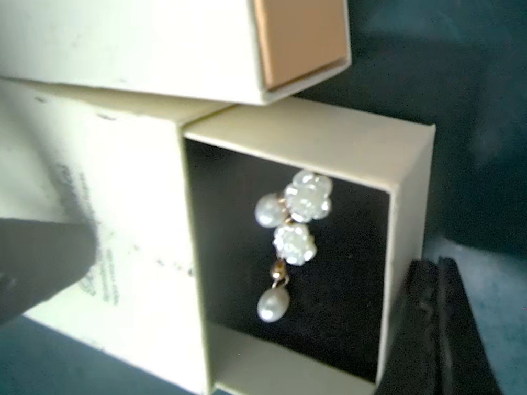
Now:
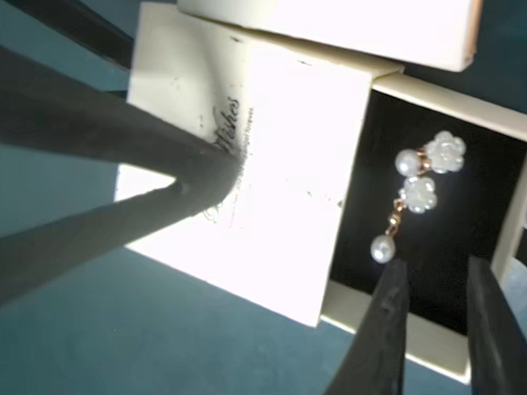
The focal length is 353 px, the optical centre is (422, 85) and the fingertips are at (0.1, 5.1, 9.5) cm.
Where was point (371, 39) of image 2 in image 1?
[168, 79]
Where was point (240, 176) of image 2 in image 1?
[97, 246]
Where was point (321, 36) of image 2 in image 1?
[119, 81]
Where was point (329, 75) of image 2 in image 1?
[134, 128]
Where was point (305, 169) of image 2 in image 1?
[147, 236]
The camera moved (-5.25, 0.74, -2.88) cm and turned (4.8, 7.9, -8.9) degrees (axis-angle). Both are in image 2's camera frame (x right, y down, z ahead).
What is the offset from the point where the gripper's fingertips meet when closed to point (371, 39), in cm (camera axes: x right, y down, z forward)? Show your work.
Same point in image 1: (168, 79)
Lens distortion: small
Without the rotation = (168, 79) rotated by (-4.8, -7.9, 8.9) degrees = (89, 62)
Shift in x = 89 − 371 = -282 px
Pixels from centre = 89 − 422 = -333 px
Depth = (focal length × move right − pixels from centre × move ahead) ÷ shift = (353 × (-5.25) − (-333) × (-2.88)) ÷ (-282) = (-1853.25 − 959.04) ÷ (-282) = -2812.29 ÷ (-282) = 10.0 cm
Right of the camera = (x − centre x) × depth ÷ focal length = (371 − 422) × 10.0 ÷ 353 = -1.4 cm
Down from the camera = (y − centre y) × depth ÷ focal length = (39 − 85) × 10.0 ÷ 353 = -1.3 cm
From the fingertips = (right, down, depth) − fingertips = (-1.4, -1.3, 10.0) − (0.1, 5.1, 9.5) = (-1.5, -6.4, 0.5) cm
If I closed now, would that point be between the fingertips? no
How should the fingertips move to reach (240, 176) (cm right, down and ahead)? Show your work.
Same point in image 1: (97, 246)
Lens distortion: small
Without the rotation = (97, 246) rotated by (-4.8, -7.9, 8.9) degrees = (-54, 245)
Shift in x = -54 − 240 = -294 px
Pixels from centre = -54 − 422 = -476 px
Depth = (focal length × move right − pixels from centre × move ahead) ÷ shift = (353 × (-5.25) − (-476) × (-2.88)) ÷ (-294) = (-1853.25 − 1370.88) ÷ (-294) = -3224.13 ÷ (-294) = 11.0 cm
Right of the camera ≈ -5.7 cm
Down from the camera ≈ 2.6 cm
From the fingertips = (right, down, depth) − fingertips = (-5.7, 2.6, 11.0) − (0.1, 5.1, 9.5) = (-5.8, -2.5, 1.5) cm
If I closed now, would that point be between the fingertips? no
